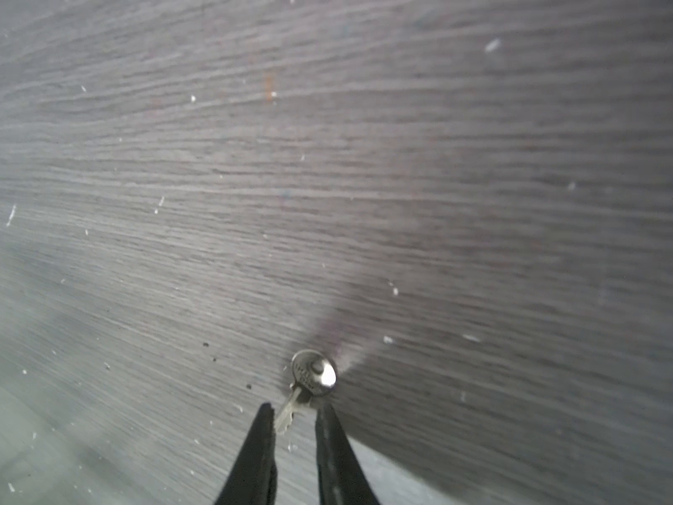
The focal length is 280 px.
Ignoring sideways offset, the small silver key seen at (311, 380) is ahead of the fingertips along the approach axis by 0.9 centimeters.
